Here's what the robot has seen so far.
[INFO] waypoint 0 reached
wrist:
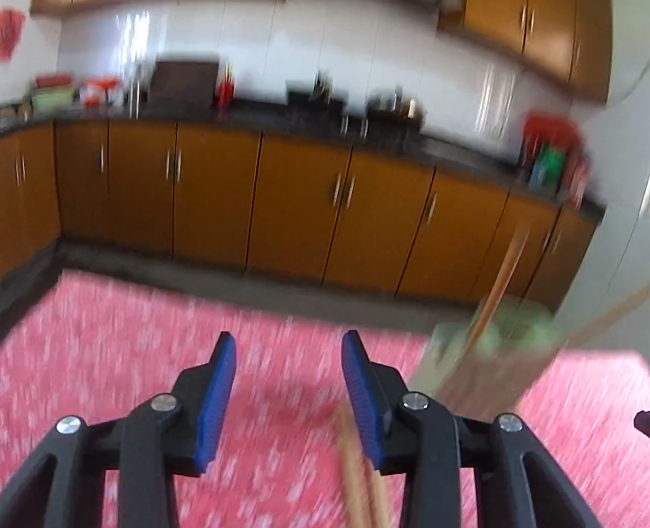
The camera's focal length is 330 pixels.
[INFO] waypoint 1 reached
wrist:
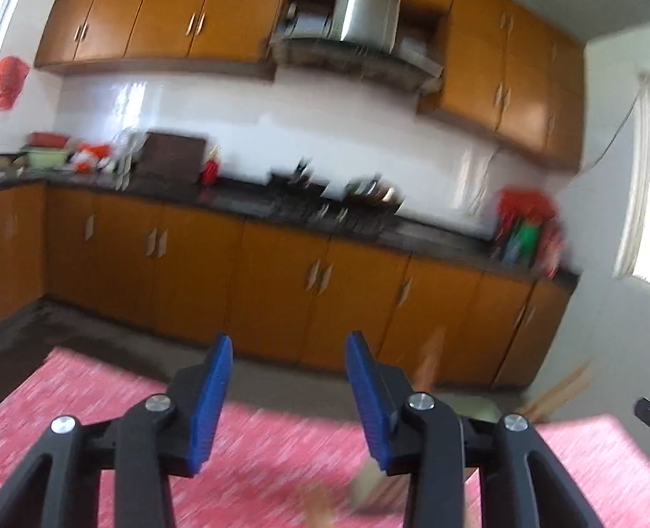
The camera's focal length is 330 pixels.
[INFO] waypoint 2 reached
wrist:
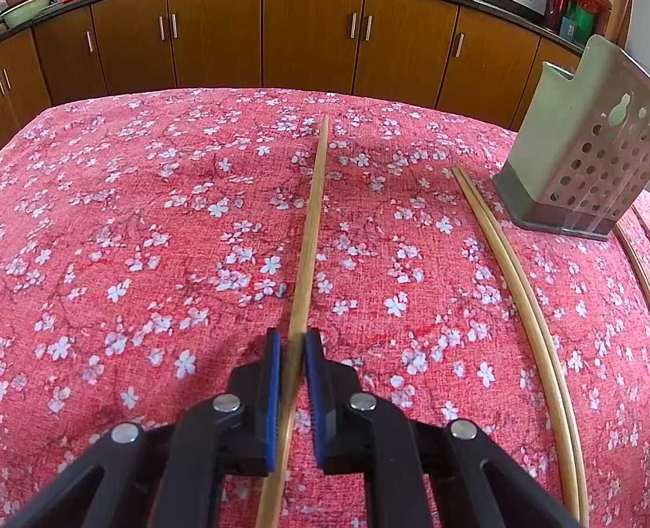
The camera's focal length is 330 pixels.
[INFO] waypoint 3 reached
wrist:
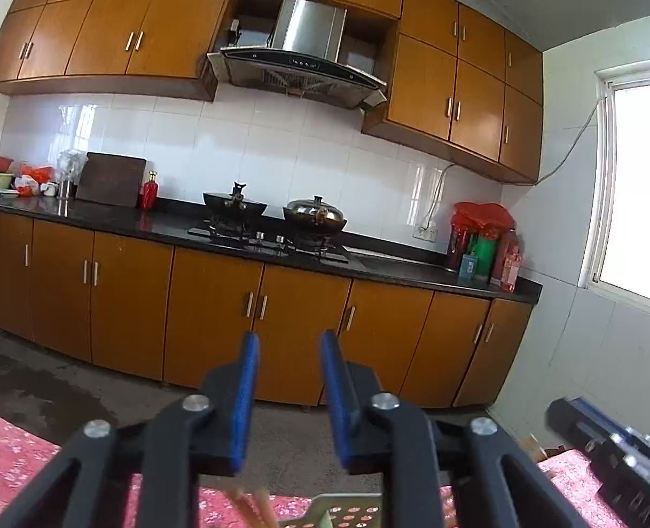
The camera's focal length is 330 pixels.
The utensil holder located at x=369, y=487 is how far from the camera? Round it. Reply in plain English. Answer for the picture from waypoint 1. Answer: The image puts the utensil holder located at x=369, y=487 at a depth of 0.3 metres.
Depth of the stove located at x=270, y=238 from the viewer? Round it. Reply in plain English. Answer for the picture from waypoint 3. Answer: The stove located at x=270, y=238 is at a depth of 1.5 metres.
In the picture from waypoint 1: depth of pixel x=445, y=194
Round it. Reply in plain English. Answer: By my estimate, pixel x=445, y=194 is 1.9 metres from the camera.
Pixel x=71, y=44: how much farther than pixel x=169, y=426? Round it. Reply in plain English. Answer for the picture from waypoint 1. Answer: The range offset of pixel x=71, y=44 beyond pixel x=169, y=426 is 1.1 metres.
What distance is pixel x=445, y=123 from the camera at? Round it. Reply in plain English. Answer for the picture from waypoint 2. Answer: Pixel x=445, y=123 has a depth from the camera of 0.3 metres.
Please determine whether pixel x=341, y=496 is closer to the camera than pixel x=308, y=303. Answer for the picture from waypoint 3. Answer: yep
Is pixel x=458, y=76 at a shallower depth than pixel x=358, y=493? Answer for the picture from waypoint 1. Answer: nope
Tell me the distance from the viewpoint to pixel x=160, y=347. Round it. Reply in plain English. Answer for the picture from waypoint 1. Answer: The estimated depth of pixel x=160, y=347 from the camera is 1.4 metres.
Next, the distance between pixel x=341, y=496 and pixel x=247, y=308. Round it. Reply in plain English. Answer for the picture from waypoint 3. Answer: As the crow flies, pixel x=341, y=496 to pixel x=247, y=308 is 1.1 metres.
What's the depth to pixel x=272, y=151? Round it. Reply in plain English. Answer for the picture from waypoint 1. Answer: The camera sees pixel x=272, y=151 at a depth of 1.8 metres.
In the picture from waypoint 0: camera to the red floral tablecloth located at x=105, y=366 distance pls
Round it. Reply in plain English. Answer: Measured from the camera, the red floral tablecloth located at x=105, y=366 is 0.3 metres away.
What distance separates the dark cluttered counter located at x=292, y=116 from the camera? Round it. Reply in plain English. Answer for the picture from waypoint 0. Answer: From the lens, the dark cluttered counter located at x=292, y=116 is about 1.5 metres away.
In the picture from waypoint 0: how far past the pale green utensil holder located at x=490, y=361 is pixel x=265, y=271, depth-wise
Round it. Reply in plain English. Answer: Taking the pale green utensil holder located at x=490, y=361 as the reference, pixel x=265, y=271 is farther away by 1.3 metres.
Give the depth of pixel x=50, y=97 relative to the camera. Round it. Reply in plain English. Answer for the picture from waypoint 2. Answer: The depth of pixel x=50, y=97 is 1.0 metres.
